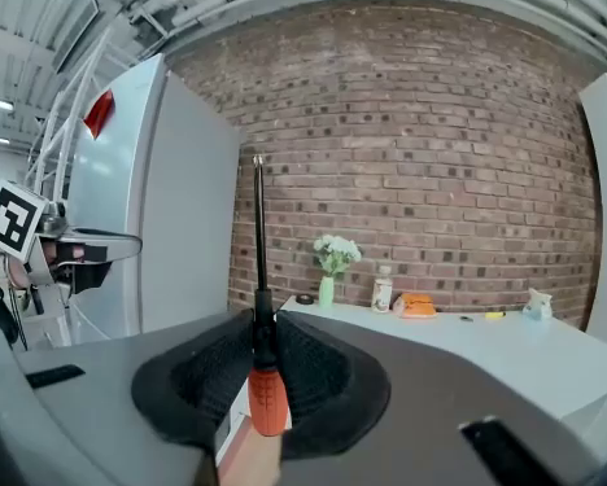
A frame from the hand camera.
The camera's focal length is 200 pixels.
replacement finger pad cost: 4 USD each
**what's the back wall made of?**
Reddish-brown brick

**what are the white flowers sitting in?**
They're in a light green vase.

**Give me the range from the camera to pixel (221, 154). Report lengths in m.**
0.706 metres

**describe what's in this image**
A gripper with two black fingers holds a screwdriver upright in front of a white counter with flowers and a few small items, with a brick wall behind.

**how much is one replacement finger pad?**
One replacement finger pad costs 4 USD.

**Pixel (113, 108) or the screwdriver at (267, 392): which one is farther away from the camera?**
pixel (113, 108)

